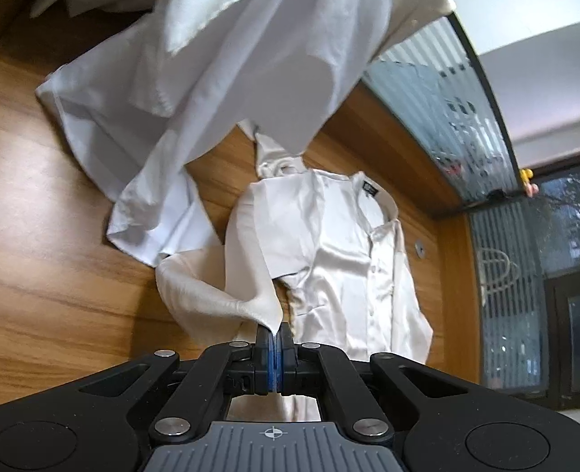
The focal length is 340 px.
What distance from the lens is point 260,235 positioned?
402 millimetres

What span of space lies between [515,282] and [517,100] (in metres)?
0.85

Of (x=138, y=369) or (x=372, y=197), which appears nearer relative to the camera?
(x=138, y=369)

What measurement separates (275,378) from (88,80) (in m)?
0.30

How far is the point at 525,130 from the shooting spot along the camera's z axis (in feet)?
4.17

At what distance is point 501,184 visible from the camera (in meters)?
0.81

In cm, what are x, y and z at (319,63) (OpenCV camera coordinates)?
(2.3, -13.2, 23.5)

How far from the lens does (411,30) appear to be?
1.168 ft

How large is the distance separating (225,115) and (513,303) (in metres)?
0.89

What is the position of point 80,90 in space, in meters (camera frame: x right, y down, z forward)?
(-0.195, -0.138, 0.250)

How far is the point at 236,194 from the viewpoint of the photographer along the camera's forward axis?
1.357 ft

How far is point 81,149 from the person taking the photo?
10.53 inches

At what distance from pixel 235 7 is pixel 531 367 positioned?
992mm

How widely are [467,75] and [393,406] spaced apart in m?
0.62

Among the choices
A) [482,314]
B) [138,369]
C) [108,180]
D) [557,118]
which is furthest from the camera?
[557,118]

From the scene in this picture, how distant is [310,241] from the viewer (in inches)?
18.08

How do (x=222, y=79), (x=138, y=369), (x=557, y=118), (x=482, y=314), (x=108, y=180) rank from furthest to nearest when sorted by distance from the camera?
(x=557, y=118), (x=482, y=314), (x=108, y=180), (x=222, y=79), (x=138, y=369)

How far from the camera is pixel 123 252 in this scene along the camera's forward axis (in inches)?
11.40

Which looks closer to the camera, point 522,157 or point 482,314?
point 482,314

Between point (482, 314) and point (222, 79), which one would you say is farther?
point (482, 314)

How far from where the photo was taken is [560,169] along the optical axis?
4.118 ft

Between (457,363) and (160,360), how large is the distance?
0.92 meters

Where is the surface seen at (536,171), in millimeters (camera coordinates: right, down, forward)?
(1248, -328, 1348)
